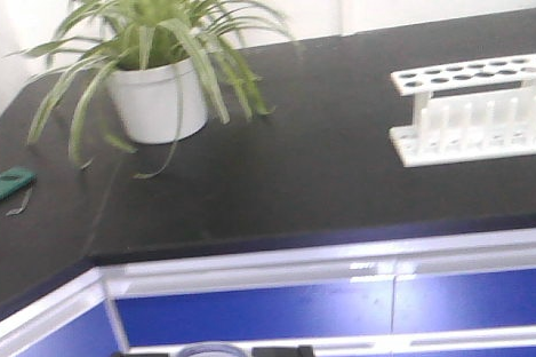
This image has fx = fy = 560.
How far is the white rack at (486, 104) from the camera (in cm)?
73.9
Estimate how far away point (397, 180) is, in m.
0.73
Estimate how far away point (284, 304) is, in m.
0.77
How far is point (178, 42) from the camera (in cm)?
82.3
